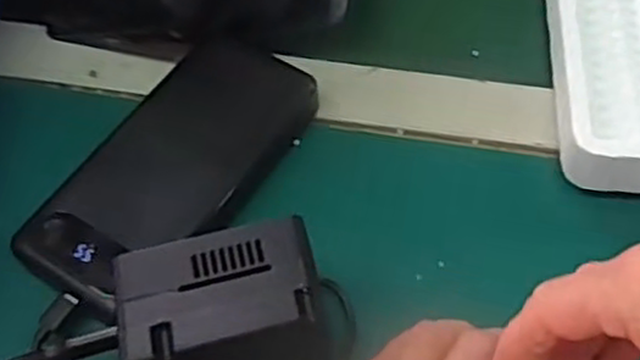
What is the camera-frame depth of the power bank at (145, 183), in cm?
39.1
